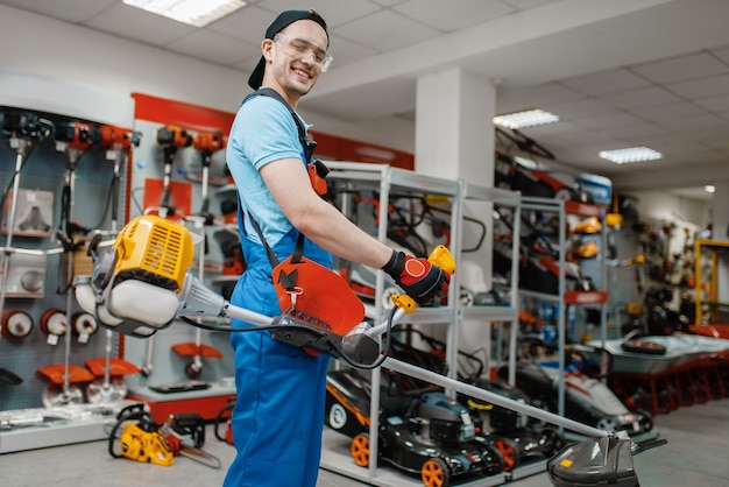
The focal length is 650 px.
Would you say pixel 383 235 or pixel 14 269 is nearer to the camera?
pixel 383 235

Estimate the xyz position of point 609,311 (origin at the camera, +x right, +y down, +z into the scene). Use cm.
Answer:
(447, 124, 1176)

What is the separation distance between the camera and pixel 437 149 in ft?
18.7

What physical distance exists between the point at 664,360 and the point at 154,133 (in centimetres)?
533

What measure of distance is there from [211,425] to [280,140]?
4301mm

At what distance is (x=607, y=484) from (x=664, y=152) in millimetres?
8705

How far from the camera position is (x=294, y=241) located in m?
1.72

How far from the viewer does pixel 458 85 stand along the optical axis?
219 inches

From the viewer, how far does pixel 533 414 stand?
8.05 feet

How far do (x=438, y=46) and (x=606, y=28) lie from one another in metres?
1.43

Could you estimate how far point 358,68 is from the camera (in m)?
6.18

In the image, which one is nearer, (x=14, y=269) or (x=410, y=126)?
(x=14, y=269)

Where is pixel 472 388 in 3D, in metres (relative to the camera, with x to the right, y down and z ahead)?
(0.37, 0.50, 2.24)

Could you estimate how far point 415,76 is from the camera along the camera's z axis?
5.88 m

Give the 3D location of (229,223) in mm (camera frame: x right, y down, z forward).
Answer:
(-1220, -185, 5855)

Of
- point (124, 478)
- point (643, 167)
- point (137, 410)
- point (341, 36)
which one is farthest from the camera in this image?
point (643, 167)

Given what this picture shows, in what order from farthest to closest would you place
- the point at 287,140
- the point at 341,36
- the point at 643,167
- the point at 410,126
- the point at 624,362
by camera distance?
the point at 643,167
the point at 410,126
the point at 624,362
the point at 341,36
the point at 287,140

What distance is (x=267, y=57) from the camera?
1.90 meters

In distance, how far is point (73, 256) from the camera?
496 centimetres

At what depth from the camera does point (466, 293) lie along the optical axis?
480 cm

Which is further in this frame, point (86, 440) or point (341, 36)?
point (341, 36)

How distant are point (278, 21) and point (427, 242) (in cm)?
406

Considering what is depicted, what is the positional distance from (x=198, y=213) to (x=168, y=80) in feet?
4.29
